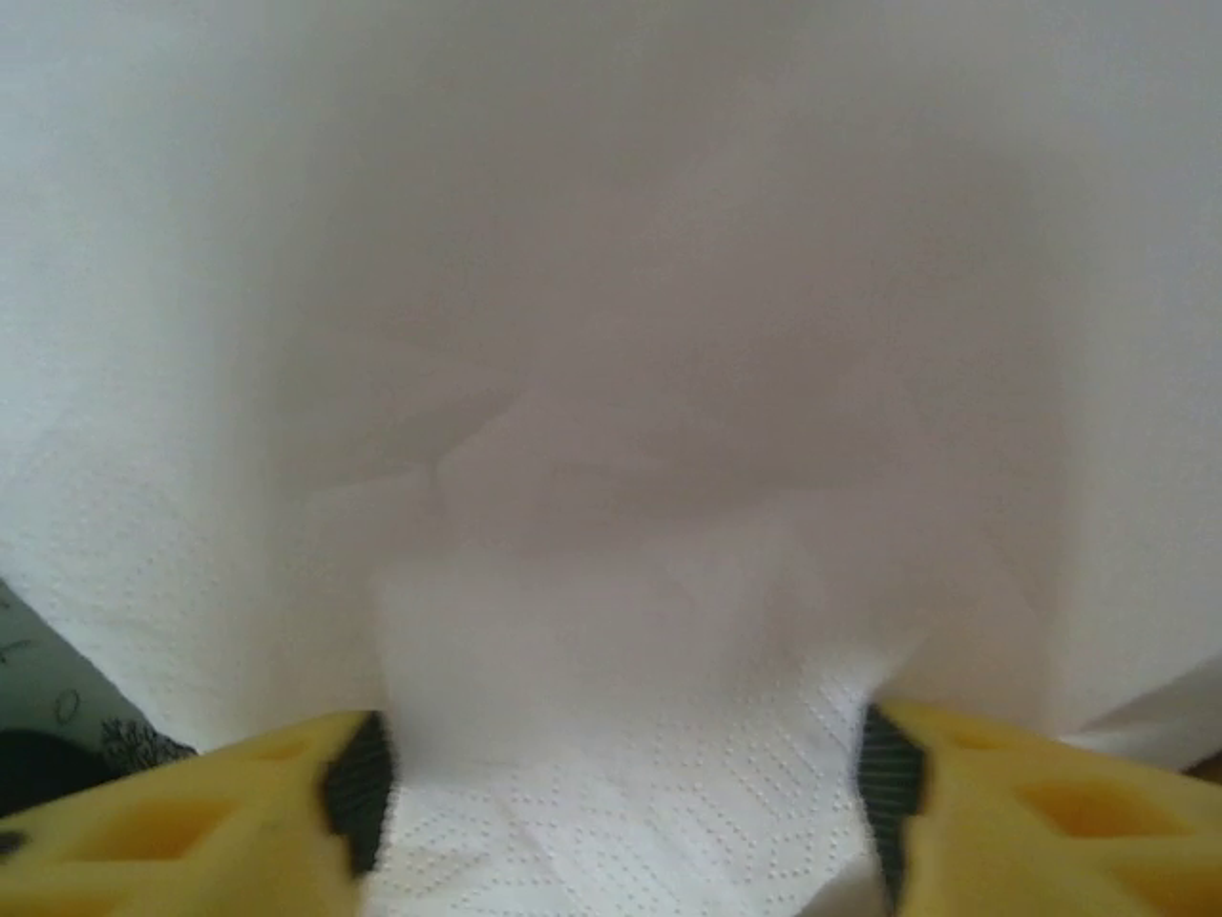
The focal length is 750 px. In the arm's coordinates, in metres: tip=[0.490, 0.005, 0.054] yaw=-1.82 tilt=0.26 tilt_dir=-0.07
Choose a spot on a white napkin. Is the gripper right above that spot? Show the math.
White napkin: at (600, 386)
Where the gripper would land: (626, 742)
Error right in the image ≈ -0.002 m
Error up in the image ≈ 0.044 m
Image right, in the arm's axes = (cos(yaw), sin(yaw)) = (cos(-1.82), sin(-1.82)) = (-0.247, -0.969)
Image up, in the arm's axes = (-sin(yaw), cos(yaw)) = (0.969, -0.247)
Move = error right × image right + error up × image up = -0.002 × (-0.247, -0.969) + 0.044 × (0.969, -0.247) = (0.043, -0.009) m
Target = tip + move = (0.490, 0.005) + (0.043, -0.009) = (0.533, -0.004) m
Distance to move = √(0.043² + (-0.009)²) = 0.044 m
Lined up (within 0.02 m)? 0.044 ≥ 0.02, so no
